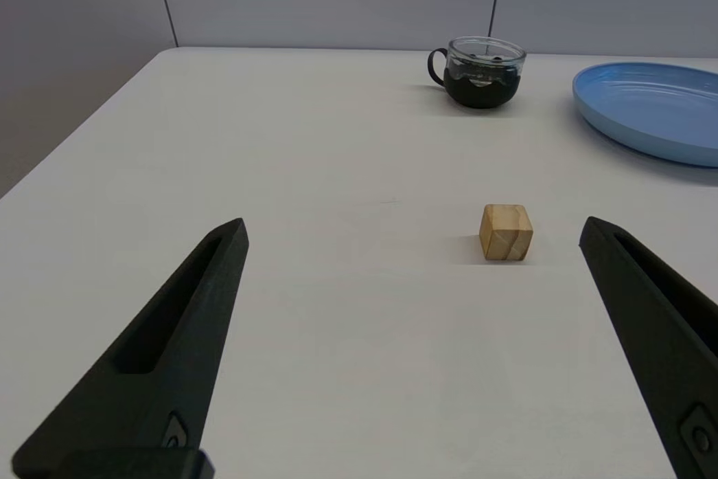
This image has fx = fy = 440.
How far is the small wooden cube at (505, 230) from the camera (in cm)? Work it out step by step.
Actual span ≈ 3.5 cm
Edges: (505, 204), (505, 260)
Span in pixels = 260 - 204 = 56 px
Distance from the camera = focal length × actual span / span in pixels = 440 × 3.5 / 56 = 27.5 cm
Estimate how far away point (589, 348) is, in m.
0.226
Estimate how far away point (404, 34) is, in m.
0.565
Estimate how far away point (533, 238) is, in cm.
29.2
